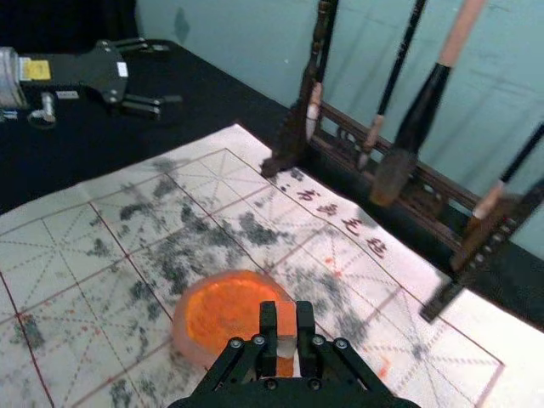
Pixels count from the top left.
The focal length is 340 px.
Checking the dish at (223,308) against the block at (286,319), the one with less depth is the block.
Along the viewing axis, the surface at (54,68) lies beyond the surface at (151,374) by 0.062 metres.
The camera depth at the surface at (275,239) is 0.371 metres.
